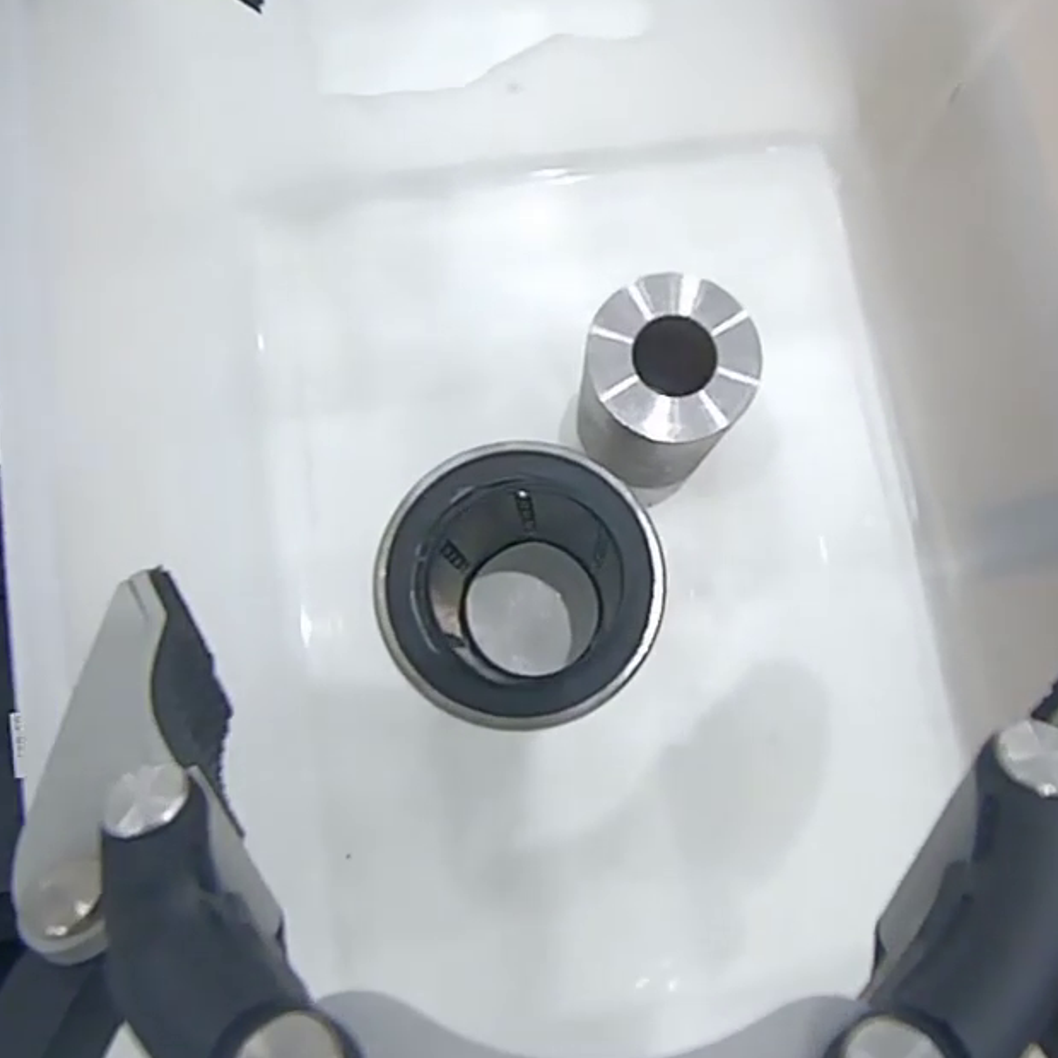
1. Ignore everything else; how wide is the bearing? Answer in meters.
0.051 m
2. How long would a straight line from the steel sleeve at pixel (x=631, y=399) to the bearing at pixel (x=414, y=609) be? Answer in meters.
0.063 m
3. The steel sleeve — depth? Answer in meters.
0.171 m
